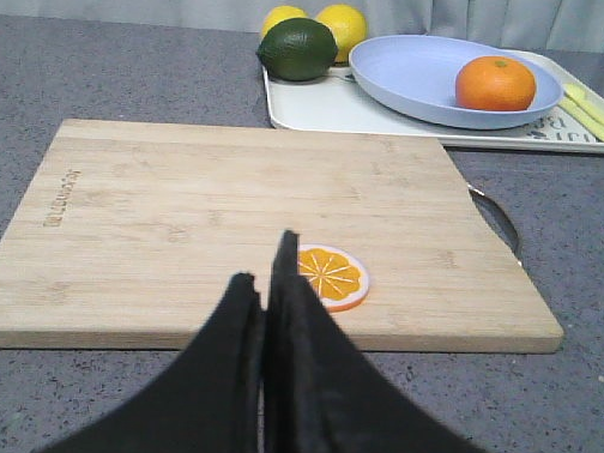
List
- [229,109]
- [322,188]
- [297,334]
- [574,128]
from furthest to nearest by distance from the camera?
[574,128] > [229,109] > [322,188] > [297,334]

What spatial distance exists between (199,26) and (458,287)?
56.2 centimetres

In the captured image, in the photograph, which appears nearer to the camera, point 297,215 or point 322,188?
point 297,215

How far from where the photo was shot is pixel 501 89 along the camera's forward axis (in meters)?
0.558

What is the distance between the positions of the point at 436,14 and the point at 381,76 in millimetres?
187

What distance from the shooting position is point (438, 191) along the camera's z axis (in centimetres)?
46.0

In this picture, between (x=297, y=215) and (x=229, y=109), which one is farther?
(x=229, y=109)

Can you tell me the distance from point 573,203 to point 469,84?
0.154 meters

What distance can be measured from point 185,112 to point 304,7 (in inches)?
12.13

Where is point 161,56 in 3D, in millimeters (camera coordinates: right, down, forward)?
(-166, -200, 675)

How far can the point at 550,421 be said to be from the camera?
31.6 cm

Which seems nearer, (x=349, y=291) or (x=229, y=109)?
(x=349, y=291)

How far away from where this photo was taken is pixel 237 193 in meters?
0.425

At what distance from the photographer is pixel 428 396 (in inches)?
12.57

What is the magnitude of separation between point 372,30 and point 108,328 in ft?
2.078

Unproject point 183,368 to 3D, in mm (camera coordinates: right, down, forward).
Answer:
(-17, 20, 83)

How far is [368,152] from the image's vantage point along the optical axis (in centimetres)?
49.8

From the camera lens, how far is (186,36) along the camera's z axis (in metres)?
0.744

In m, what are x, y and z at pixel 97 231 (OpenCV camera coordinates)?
(-0.130, 0.003, 0.371)

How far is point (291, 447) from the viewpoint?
0.081m

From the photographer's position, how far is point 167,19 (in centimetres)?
76.6

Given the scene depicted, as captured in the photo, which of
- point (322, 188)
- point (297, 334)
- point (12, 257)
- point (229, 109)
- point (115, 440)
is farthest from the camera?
point (229, 109)

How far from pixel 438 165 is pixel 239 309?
1.351 feet
